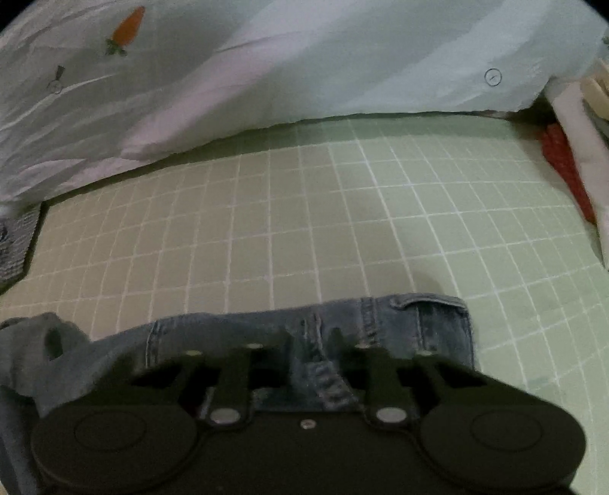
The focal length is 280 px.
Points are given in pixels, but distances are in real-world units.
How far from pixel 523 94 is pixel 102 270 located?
643mm

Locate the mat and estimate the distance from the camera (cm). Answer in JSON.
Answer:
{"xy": [305, 229], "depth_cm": 27.3}

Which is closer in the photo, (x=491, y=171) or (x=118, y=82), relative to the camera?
(x=118, y=82)

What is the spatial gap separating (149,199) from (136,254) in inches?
3.58

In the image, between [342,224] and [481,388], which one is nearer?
[481,388]

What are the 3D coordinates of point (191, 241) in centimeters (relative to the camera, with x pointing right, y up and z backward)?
(-12.3, 2.4, -27.8)

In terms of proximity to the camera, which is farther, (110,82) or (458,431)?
(110,82)

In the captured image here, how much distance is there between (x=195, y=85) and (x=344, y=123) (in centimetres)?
21.8

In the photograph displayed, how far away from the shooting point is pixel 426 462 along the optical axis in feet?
0.131

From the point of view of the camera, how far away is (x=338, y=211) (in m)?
0.283

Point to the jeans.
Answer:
(419,324)

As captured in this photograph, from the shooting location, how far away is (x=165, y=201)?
1.046 feet

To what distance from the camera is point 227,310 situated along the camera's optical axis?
231mm

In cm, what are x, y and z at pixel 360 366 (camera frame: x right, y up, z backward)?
(1.6, -3.2, -8.3)

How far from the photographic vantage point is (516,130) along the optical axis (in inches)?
15.01

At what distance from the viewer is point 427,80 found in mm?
295

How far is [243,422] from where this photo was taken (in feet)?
0.173

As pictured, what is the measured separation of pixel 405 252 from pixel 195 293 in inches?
7.67

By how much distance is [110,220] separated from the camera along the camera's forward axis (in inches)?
12.33
